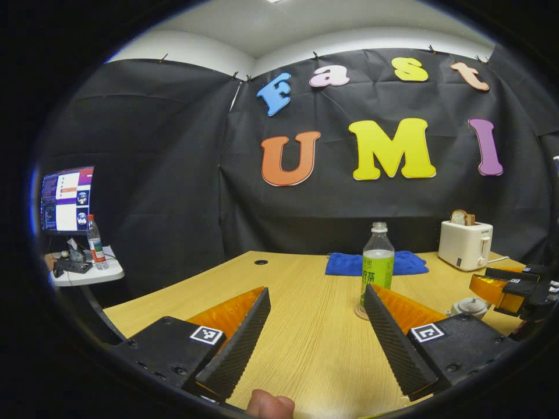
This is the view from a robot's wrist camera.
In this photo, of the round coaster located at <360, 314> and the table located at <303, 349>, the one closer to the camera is the table.
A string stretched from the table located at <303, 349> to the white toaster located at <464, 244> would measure 0.52 meters.
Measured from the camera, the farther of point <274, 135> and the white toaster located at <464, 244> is point <274, 135>.
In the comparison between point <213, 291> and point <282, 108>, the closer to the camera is point <213, 291>.
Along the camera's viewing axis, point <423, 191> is 0.53 meters out.
